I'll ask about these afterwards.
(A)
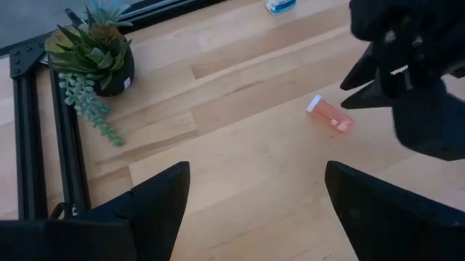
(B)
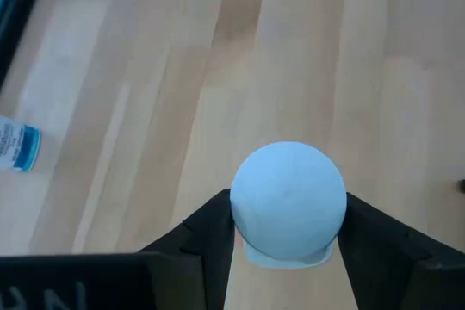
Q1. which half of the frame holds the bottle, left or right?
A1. left

